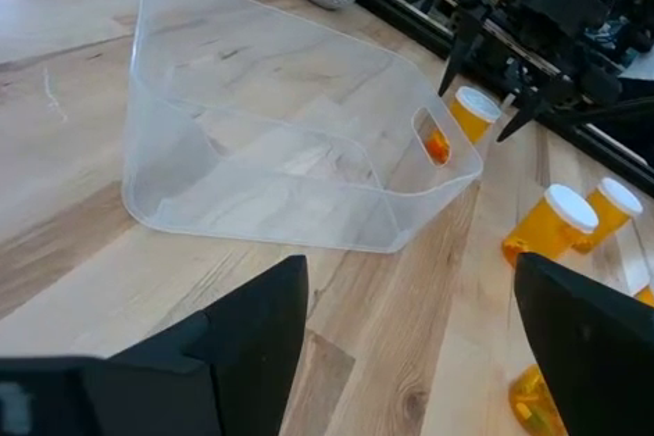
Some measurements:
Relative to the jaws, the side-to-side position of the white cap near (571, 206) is 13.7 centimeters right.
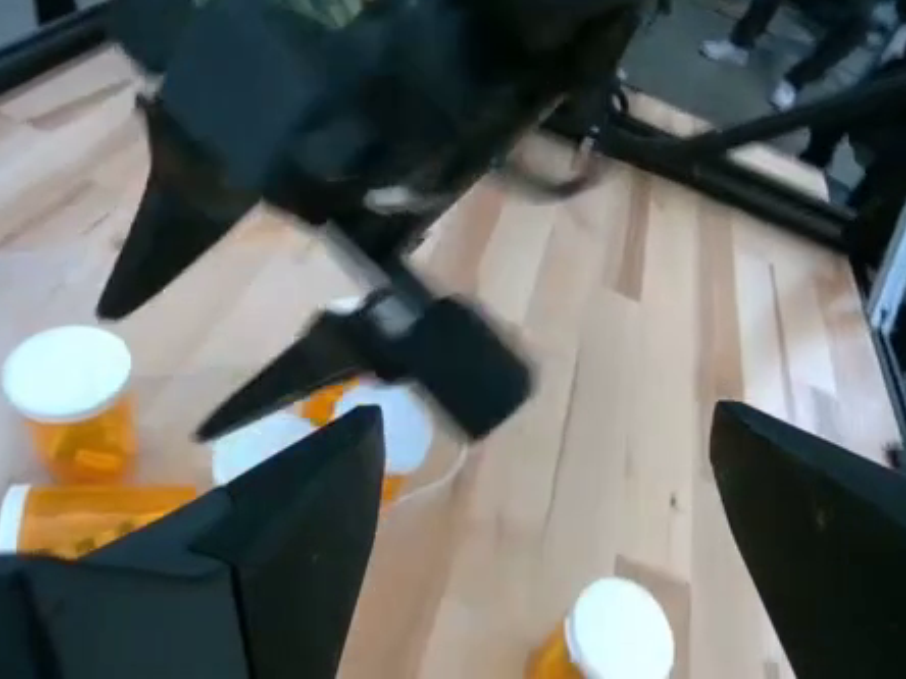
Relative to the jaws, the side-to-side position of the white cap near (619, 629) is 4.0 centimeters right.
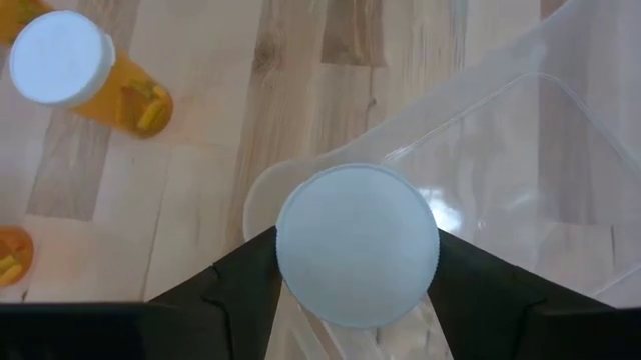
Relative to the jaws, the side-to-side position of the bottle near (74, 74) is 12.1 centimeters left.
